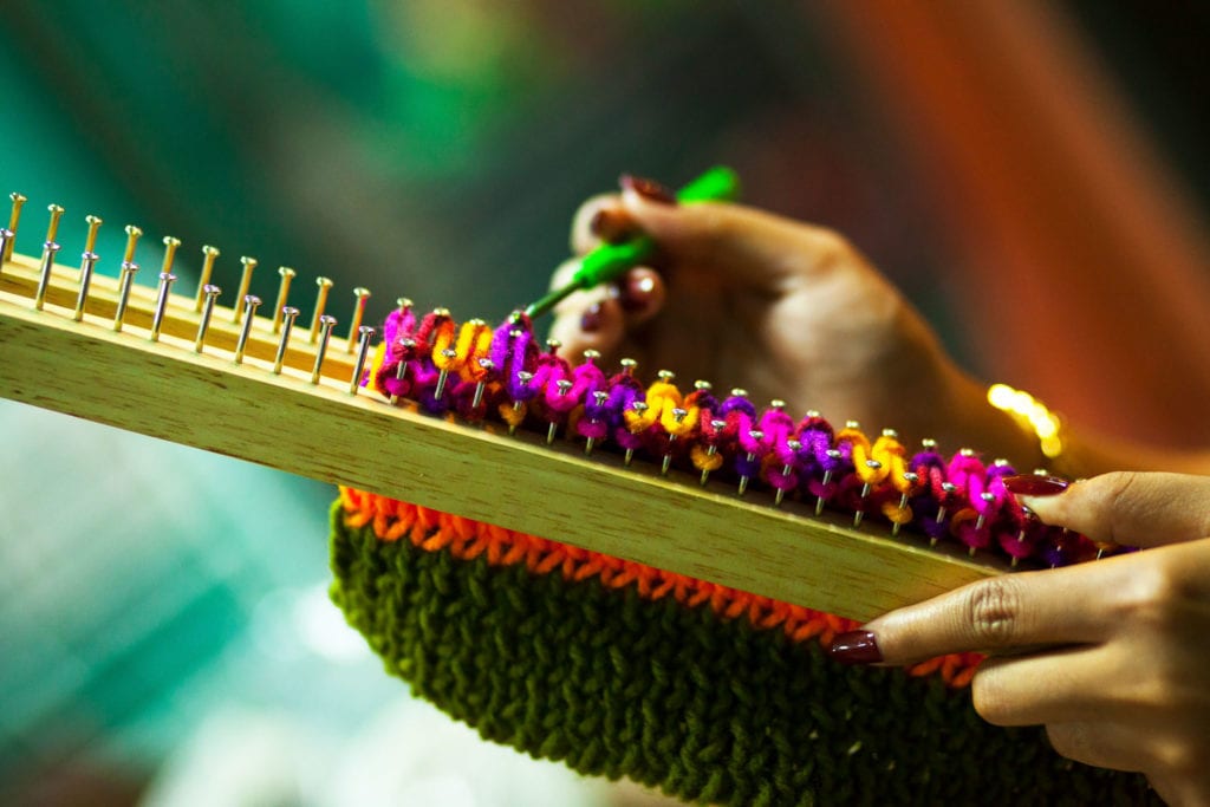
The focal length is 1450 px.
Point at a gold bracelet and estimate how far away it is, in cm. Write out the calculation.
Position in the image: (1029, 416)
Opposite edges: (994, 384), (1062, 447)
Span in the image = √((1062 − 994)² + (447 − 384)²) = 93 px
True span ≈ 3.2 cm
Depth = focal length × true span / span in the image = 1450 × 3.2 / 93 = 49.9 cm
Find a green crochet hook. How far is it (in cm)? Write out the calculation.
Position in the image: (637, 246)
Opposite edges: (531, 316), (734, 173)
Span in the image = √((734 − 531)² + (316 − 173)²) = 248 px
True span ≈ 8.5 cm
Depth = focal length × true span / span in the image = 1450 × 8.5 / 248 = 49.7 cm
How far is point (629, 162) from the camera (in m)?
0.609
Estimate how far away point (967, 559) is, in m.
0.368
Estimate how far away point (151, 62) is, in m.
0.531
